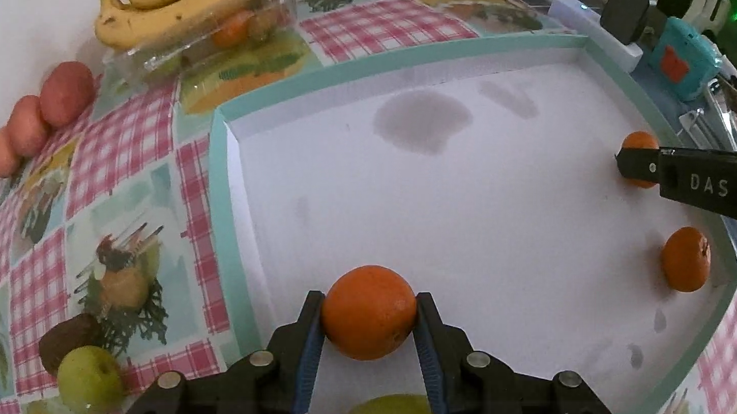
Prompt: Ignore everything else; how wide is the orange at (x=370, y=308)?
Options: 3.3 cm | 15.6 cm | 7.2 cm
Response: 3.3 cm

